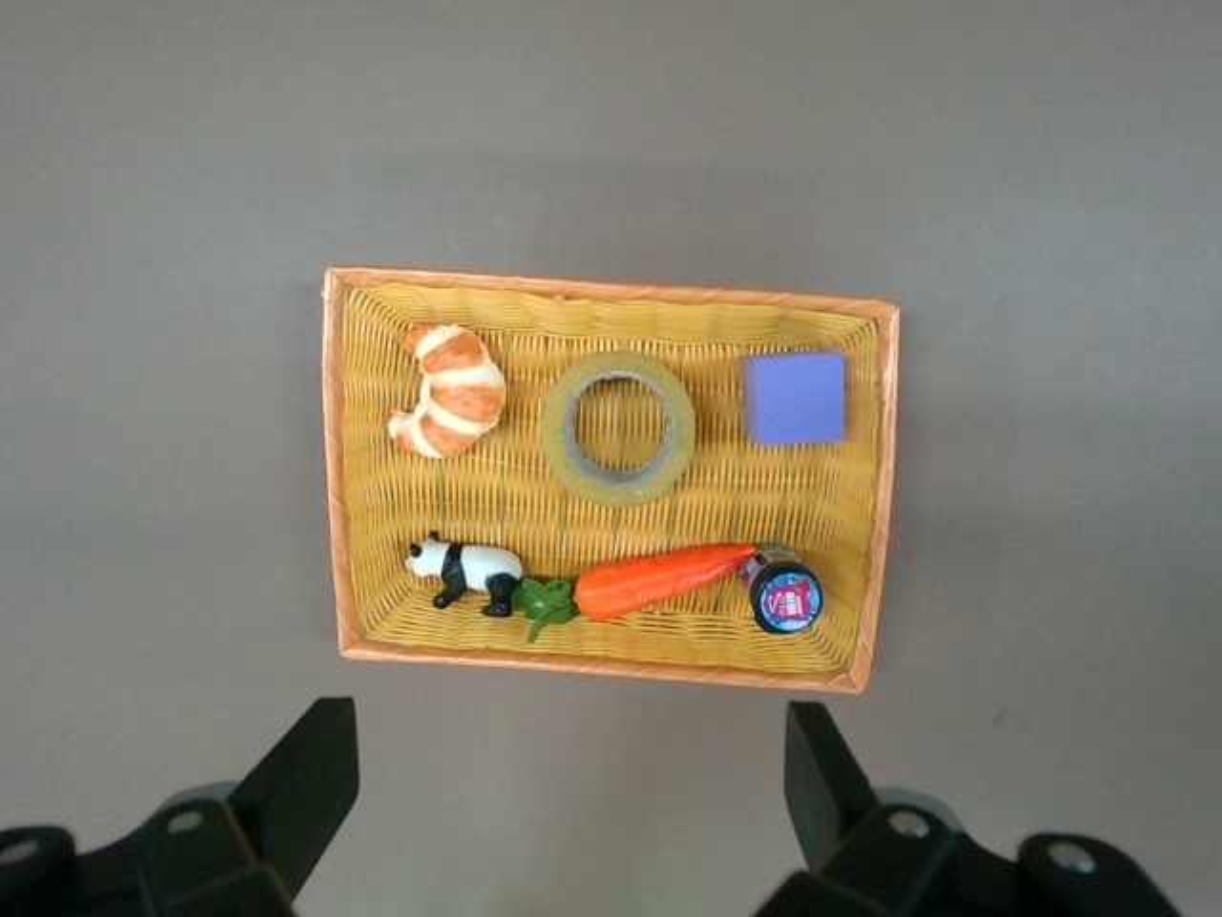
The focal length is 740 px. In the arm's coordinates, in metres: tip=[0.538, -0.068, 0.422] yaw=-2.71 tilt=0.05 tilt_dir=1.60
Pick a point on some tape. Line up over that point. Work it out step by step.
Tape: pixel (604, 486)
Where the gripper would land: (614, 480)
Gap right in the picture: about -0.007 m
Gap up in the picture: about -0.002 m
Picture right, in the arm's axes = (cos(yaw), sin(yaw)) = (cos(-2.71), sin(-2.71)) = (-0.908, -0.418)
Picture up, in the arm's axes = (-sin(yaw), cos(yaw)) = (0.418, -0.908)
Move = gap right * picture right + gap up * picture up = -0.007 * (-0.908, -0.418) + (-0.002) * (0.418, -0.908) = (0.006, 0.005) m
Target = tip + move = (0.538, -0.068) + (0.006, 0.005) = (0.544, -0.063) m
Distance to move = sqrt(0.006^2 + 0.005^2) = 0.008 m
Already lined up (within 0.02 m)? 0.008 < 0.02, so yes
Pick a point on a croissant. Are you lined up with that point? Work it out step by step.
Croissant: pixel (461, 402)
Where the gripper would land: (614, 480)
Gap right in the picture: about -0.107 m
Gap up in the picture: about 0.060 m
Picture right, in the arm's axes = (cos(yaw), sin(yaw)) = (cos(-2.71), sin(-2.71)) = (-0.908, -0.418)
Picture up, in the arm's axes = (-sin(yaw), cos(yaw)) = (0.418, -0.908)
Move = gap right * picture right + gap up * picture up = -0.107 * (-0.908, -0.418) + 0.060 * (0.418, -0.908) = (0.122, -0.010) m
Target = tip + move = (0.538, -0.068) + (0.122, -0.010) = (0.660, -0.078) m
Distance to move = sqrt(0.122^2 + (-0.010)^2) = 0.122 m
Lined up (within 0.02 m)? 0.122 >= 0.02, so no
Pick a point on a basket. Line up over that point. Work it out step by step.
Basket: pixel (812, 497)
Where the gripper would land: (614, 480)
Gap right in the picture: about 0.153 m
Gap up in the picture: about -0.021 m
Picture right, in the arm's axes = (cos(yaw), sin(yaw)) = (cos(-2.71), sin(-2.71)) = (-0.908, -0.418)
Picture up, in the arm's axes = (-sin(yaw), cos(yaw)) = (0.418, -0.908)
Move = gap right * picture right + gap up * picture up = 0.153 * (-0.908, -0.418) + (-0.021) * (0.418, -0.908) = (-0.148, -0.045) m
Target = tip + move = (0.538, -0.068) + (-0.148, -0.045) = (0.390, -0.113) m
Distance to move = sqrt((-0.148)^2 + (-0.045)^2) = 0.155 m
Already lined up (within 0.02 m)? 0.155 >= 0.02, so no
